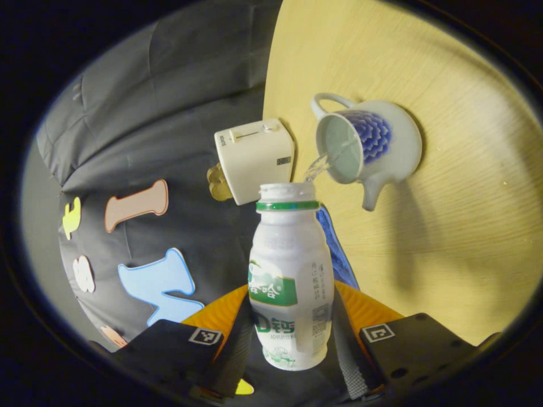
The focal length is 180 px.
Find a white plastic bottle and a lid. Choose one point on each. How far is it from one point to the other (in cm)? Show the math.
White plastic bottle: pixel (289, 266), depth ≈ 9.1 cm
Lid: pixel (287, 195), depth ≈ 9.8 cm
Gap across the image ≈ 4.2 cm
Depth gap = 9.8 - 9.1 = 0.7 cm
Straight-line distance = √(gap across the image² + depth gap²) = √(4.2² + 0.7²) = 4.3 cm
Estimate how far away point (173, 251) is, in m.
0.454
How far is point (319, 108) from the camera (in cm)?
15.0
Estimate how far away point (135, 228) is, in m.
0.451
